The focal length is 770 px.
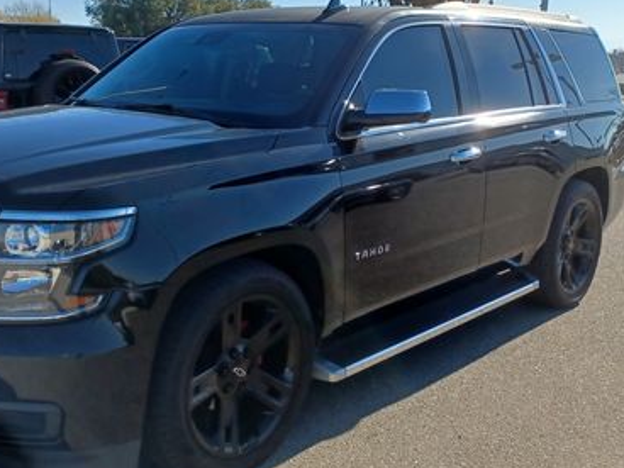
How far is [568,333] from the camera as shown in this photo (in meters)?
5.13

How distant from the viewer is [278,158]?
3141mm

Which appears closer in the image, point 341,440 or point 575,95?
point 341,440

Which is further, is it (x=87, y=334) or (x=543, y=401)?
(x=543, y=401)

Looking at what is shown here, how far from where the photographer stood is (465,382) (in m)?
4.27

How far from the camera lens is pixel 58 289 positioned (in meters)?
2.46

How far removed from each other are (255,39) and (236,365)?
1804mm

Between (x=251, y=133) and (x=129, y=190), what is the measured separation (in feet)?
2.55

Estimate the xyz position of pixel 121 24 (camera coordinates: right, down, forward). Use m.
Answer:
(-12.78, -14.07, 50.11)

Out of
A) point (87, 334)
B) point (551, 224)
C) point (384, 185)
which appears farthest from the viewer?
point (551, 224)

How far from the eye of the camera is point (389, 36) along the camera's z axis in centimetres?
388

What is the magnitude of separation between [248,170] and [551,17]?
11.3 feet

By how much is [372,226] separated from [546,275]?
7.20ft

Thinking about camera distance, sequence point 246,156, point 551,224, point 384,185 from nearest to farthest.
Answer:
point 246,156, point 384,185, point 551,224

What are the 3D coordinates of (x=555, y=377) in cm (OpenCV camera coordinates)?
(130, 77, 442)

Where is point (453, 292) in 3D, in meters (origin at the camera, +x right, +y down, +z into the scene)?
(0.82, 0.34, 4.70)

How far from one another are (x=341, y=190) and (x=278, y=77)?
74 centimetres

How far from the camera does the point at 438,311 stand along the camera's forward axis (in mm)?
4313

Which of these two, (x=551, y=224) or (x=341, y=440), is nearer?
(x=341, y=440)

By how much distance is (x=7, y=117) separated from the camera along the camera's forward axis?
3528mm

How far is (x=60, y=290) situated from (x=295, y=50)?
6.35 ft

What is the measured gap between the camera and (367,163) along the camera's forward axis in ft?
11.7

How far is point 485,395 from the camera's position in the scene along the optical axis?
4.12 m
